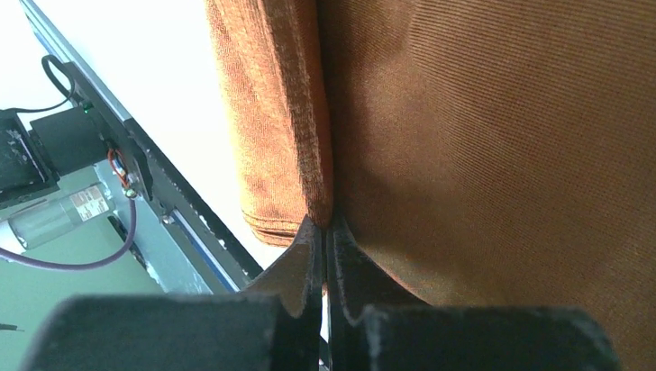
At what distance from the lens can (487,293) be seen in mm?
108

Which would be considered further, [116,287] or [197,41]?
[116,287]

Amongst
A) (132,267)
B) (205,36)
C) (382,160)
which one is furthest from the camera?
(132,267)

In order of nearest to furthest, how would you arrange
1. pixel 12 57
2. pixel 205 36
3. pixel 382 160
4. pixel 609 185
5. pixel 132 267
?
pixel 609 185 → pixel 382 160 → pixel 205 36 → pixel 12 57 → pixel 132 267

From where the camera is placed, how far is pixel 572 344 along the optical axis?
3.1 centimetres

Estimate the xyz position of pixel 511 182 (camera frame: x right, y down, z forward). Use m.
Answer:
(0.041, -0.001, 0.086)

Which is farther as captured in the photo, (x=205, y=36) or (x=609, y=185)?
(x=205, y=36)

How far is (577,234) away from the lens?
0.080 metres

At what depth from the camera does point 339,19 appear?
0.336ft

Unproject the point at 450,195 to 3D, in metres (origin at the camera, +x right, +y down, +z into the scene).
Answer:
(0.032, 0.003, 0.102)

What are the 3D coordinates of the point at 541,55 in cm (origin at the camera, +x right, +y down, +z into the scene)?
(3.9, -2.4, 6.9)

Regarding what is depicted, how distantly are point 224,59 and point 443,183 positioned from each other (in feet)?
0.276

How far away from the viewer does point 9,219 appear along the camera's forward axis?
672 millimetres

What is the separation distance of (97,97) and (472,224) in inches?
16.68

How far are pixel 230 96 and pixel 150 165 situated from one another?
0.861 ft

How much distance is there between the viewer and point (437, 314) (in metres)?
0.033

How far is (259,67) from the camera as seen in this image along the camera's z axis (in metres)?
0.122

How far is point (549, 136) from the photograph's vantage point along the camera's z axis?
0.075 metres

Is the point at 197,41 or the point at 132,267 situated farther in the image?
the point at 132,267

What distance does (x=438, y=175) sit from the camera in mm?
101

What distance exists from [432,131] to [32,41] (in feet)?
2.384

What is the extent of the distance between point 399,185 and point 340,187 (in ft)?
0.098

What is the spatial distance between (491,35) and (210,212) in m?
0.256
